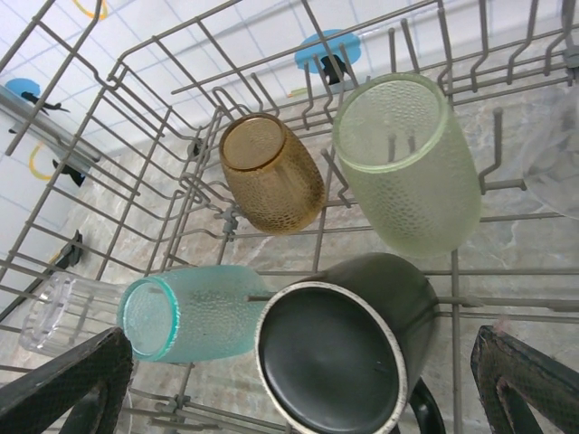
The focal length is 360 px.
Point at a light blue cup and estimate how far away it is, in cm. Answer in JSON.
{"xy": [185, 316], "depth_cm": 22.4}
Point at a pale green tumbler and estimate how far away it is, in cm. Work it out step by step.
Position in the image: (401, 145)
Opposite edges: (353, 191), (465, 141)
Size in the image = √((465 − 353)² + (191 − 141)²) = 123 px
True size ≈ 6.3 cm
Distance from the camera = focal length × true size / size in the image = 360 × 6.3 / 123 = 18.4 cm
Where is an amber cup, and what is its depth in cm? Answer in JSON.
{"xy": [272, 174], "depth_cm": 23.5}
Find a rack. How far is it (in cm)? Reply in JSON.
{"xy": [177, 217], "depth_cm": 42.2}
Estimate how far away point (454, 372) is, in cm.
23.0
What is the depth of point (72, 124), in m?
0.677
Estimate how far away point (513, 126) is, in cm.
31.1
